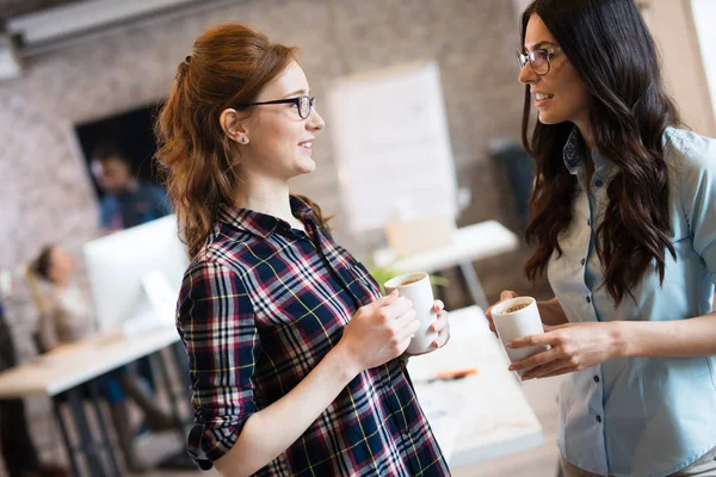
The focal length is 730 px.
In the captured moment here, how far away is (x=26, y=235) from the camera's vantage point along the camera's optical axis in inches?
246

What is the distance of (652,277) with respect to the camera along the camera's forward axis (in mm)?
1241

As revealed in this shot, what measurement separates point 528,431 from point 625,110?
2.38 ft

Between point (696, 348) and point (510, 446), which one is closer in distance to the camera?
point (696, 348)

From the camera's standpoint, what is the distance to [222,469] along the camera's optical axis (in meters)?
1.08

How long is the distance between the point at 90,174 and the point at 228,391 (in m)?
5.64

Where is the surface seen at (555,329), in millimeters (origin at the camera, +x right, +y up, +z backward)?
(319, -147, -1172)

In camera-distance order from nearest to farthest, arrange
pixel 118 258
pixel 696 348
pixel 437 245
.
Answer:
1. pixel 696 348
2. pixel 118 258
3. pixel 437 245

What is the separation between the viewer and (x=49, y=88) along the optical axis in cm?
616

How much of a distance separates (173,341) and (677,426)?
3.59 meters

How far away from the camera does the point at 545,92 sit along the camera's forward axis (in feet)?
4.35

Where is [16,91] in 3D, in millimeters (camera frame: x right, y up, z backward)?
(-2906, 1253, -6168)

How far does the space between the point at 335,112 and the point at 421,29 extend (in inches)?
38.6

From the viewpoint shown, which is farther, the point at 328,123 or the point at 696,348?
the point at 328,123

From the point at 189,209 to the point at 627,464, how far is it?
0.90 metres

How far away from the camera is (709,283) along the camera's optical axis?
1.27 meters

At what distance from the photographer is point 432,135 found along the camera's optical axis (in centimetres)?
592

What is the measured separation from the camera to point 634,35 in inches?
49.2

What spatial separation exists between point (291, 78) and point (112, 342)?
131 inches

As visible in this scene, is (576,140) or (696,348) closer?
(696,348)

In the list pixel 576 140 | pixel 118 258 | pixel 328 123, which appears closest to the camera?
pixel 576 140

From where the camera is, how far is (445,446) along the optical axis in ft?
5.02

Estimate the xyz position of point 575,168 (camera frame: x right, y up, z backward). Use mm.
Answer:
(420, 135, -1399)
